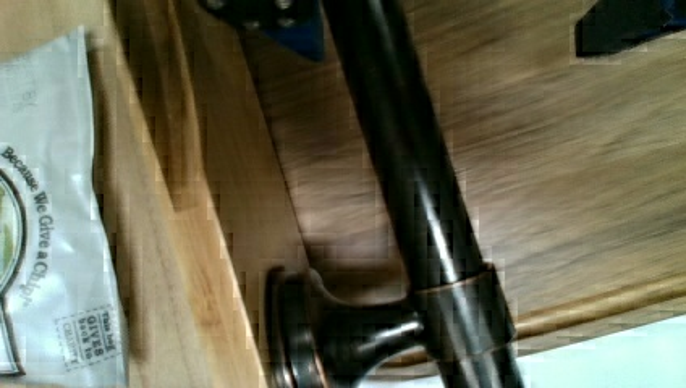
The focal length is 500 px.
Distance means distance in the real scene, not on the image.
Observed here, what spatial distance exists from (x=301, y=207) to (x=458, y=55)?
91 mm

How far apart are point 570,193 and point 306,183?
4.28 inches

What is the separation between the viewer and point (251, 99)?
7.92 inches

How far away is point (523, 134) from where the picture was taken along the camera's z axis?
0.673 ft

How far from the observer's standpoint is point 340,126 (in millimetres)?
211

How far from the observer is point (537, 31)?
0.670 feet

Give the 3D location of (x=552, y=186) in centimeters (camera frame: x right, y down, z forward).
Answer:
(8.2, -0.1, 20.4)

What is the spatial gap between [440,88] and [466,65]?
0.55 inches

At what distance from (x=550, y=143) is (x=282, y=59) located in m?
0.117

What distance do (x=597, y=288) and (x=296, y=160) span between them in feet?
0.441

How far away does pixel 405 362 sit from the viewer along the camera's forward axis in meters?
0.208

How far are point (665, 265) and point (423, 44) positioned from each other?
133 mm

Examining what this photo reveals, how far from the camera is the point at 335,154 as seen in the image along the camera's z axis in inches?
8.34

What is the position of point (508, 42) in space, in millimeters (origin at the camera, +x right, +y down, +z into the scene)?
(65, -60, 205)

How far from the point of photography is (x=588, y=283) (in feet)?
0.667

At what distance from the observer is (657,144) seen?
0.659ft

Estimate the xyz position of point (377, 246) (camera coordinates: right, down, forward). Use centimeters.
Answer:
(1.1, 2.4, 21.0)

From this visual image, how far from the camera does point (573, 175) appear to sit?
0.204 metres
